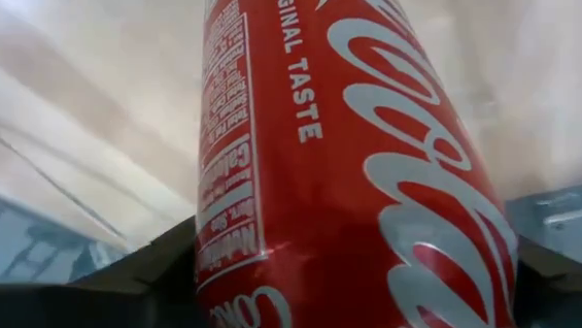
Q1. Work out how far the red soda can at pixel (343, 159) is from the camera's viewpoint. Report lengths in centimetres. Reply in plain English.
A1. The estimated depth of the red soda can at pixel (343, 159) from the camera is 6.0 cm.

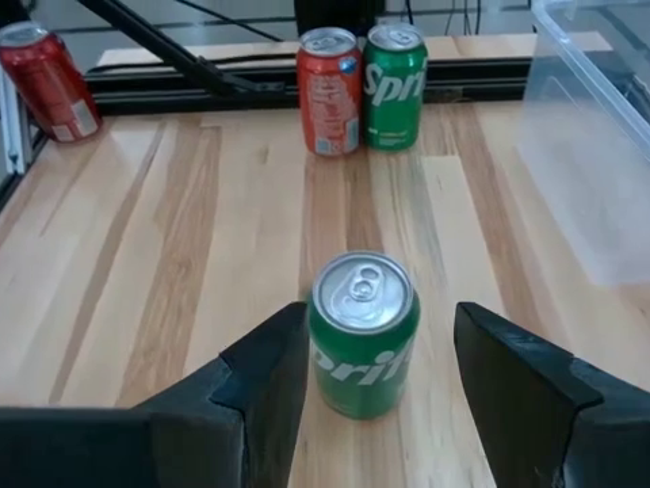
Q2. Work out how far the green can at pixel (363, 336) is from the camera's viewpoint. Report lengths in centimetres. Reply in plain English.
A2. The estimated depth of the green can at pixel (363, 336) from the camera is 22.4 cm.

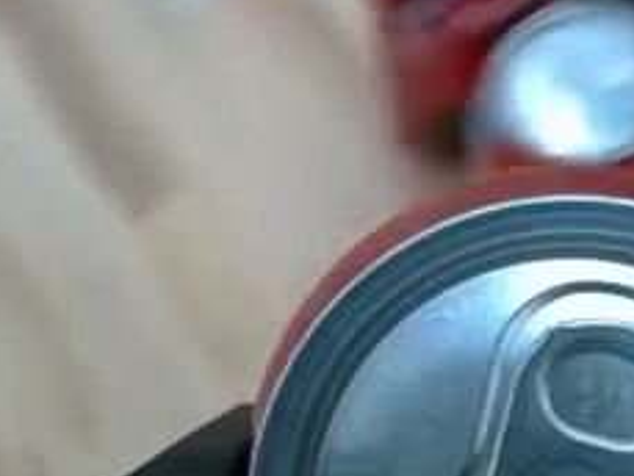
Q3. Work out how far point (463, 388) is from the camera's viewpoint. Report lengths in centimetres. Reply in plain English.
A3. The estimated depth of point (463, 388) from the camera is 8.0 cm.

